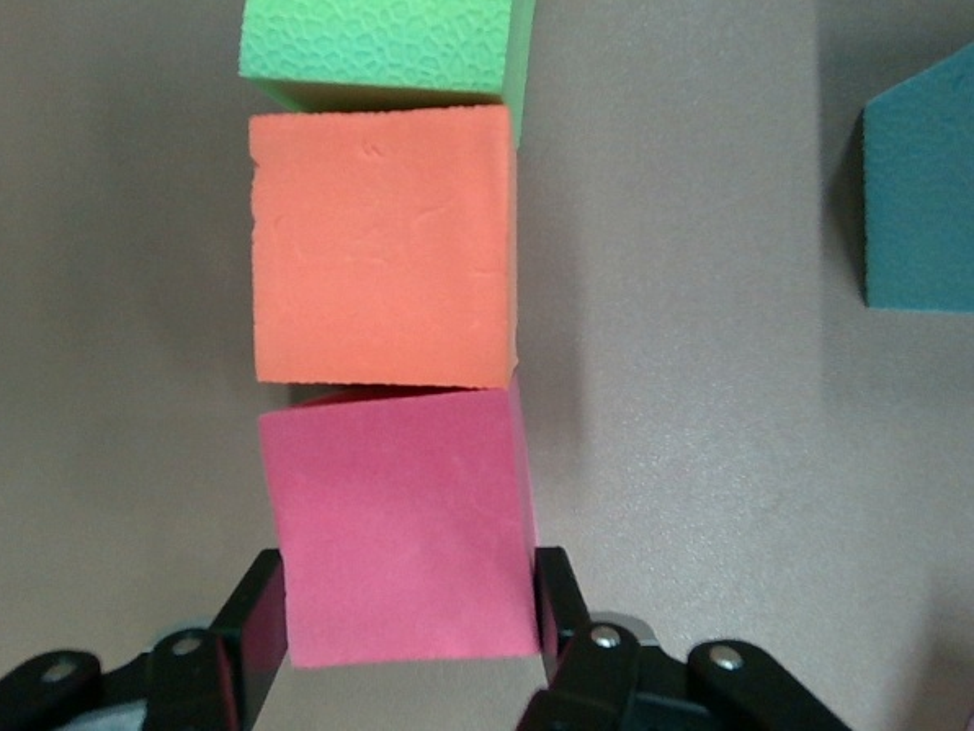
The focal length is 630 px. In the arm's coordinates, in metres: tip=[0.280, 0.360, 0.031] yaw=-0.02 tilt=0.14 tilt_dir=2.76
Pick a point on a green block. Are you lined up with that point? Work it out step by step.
Green block: at (350, 26)
Going straight down, the gripper lands at: (412, 571)
Offset right in the picture ≈ -0.009 m
Offset up in the picture ≈ 0.130 m
Picture right, in the arm's axes = (cos(yaw), sin(yaw)) = (cos(-0.02), sin(-0.02)) = (1.000, -0.020)
Picture up, in the arm's axes = (-sin(yaw), cos(yaw)) = (0.020, 1.000)
Move = offset right · picture right + offset up · picture up = -0.009 · (1.000, -0.020) + 0.130 · (0.020, 1.000) = (-0.006, 0.130) m
Goal = tip + move = (0.280, 0.360) + (-0.006, 0.130) = (0.274, 0.490) m
Length of the move = √((-0.006)² + 0.130²) = 0.130 m
Lined up (within 0.02 m)? 0.130 ≥ 0.02, so no
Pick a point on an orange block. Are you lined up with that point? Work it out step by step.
Orange block: at (383, 244)
Going straight down, the gripper lands at: (412, 571)
Offset right in the picture ≈ -0.002 m
Offset up in the picture ≈ 0.083 m
Picture right, in the arm's axes = (cos(yaw), sin(yaw)) = (cos(-0.02), sin(-0.02)) = (1.000, -0.020)
Picture up, in the arm's axes = (-sin(yaw), cos(yaw)) = (0.020, 1.000)
Move = offset right · picture right + offset up · picture up = -0.002 · (1.000, -0.020) + 0.083 · (0.020, 1.000) = (0.000, 0.083) m
Goal = tip + move = (0.280, 0.360) + (0.000, 0.083) = (0.280, 0.443) m
Length of the move = √(0.000² + 0.083²) = 0.083 m
Lined up (within 0.02 m)? 0.083 ≥ 0.02, so no
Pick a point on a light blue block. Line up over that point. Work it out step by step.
Light blue block: at (920, 121)
Going straight down, the gripper lands at: (412, 571)
Offset right in the picture ≈ 0.125 m
Offset up in the picture ≈ 0.113 m
Picture right, in the arm's axes = (cos(yaw), sin(yaw)) = (cos(-0.02), sin(-0.02)) = (1.000, -0.020)
Picture up, in the arm's axes = (-sin(yaw), cos(yaw)) = (0.020, 1.000)
Move = offset right · picture right + offset up · picture up = 0.125 · (1.000, -0.020) + 0.113 · (0.020, 1.000) = (0.127, 0.111) m
Goal = tip + move = (0.280, 0.360) + (0.127, 0.111) = (0.407, 0.471) m
Length of the move = √(0.127² + 0.111²) = 0.169 m
Lined up to begin with (within 0.02 m)? 0.169 ≥ 0.02, so no
